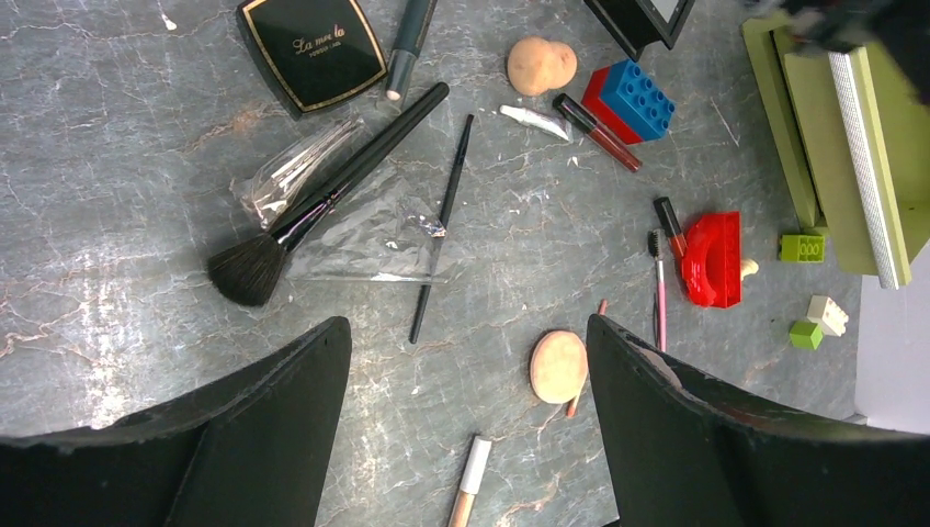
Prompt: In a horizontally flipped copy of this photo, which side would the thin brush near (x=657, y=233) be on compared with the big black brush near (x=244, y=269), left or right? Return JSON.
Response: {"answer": "left"}

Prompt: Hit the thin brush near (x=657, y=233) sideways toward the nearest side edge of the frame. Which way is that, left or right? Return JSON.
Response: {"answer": "right"}

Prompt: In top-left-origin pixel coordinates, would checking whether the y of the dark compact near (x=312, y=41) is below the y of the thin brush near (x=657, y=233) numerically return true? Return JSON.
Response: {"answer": "yes"}

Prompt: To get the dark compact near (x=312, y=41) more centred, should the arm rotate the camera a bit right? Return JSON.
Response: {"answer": "no"}

